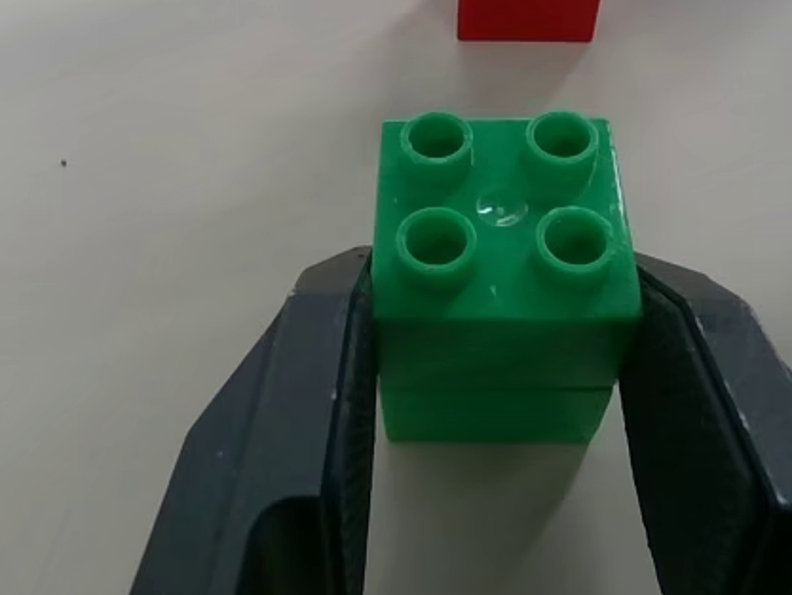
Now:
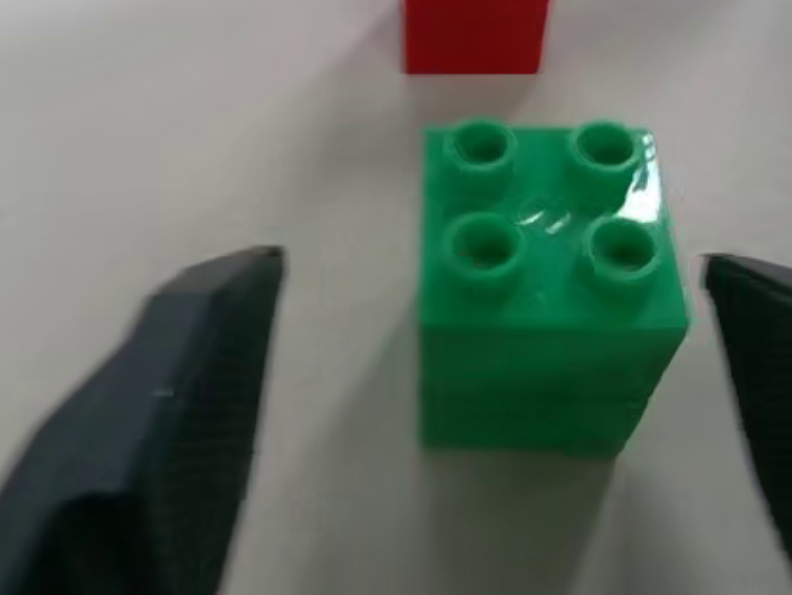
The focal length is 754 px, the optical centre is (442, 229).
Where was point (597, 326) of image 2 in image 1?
moved
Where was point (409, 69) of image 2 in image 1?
[462, 35]
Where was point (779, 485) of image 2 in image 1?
on the gripper
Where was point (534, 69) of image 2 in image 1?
[588, 37]
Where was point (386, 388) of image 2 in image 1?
hidden
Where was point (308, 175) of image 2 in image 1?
[362, 134]
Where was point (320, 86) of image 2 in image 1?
[375, 50]
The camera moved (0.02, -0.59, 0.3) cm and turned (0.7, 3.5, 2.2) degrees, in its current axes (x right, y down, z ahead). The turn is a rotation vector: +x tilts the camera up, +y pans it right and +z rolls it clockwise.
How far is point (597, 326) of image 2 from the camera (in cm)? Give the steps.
Same point in image 1: it moved, so can't triangulate
Depth by eye ≈ 8.5 cm
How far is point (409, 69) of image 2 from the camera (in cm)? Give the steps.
Same point in image 1: (462, 35)
Lens distortion: small
Without the rotation = (462, 35) rotated by (-0.7, -3.5, -2.2) degrees = (409, 45)
Parallax in y = 45 - 69 = -24 px
Pixels from centre = 45 - 229 = -184 px
Depth = (focal length × move down - pixels from centre × move ahead) / parallax = (754 × (-0.59) - (-184) × 0.3) / (-24) = (-444.86 - (-55.2)) / (-24) = -389.66 / (-24) = 16.2 cm
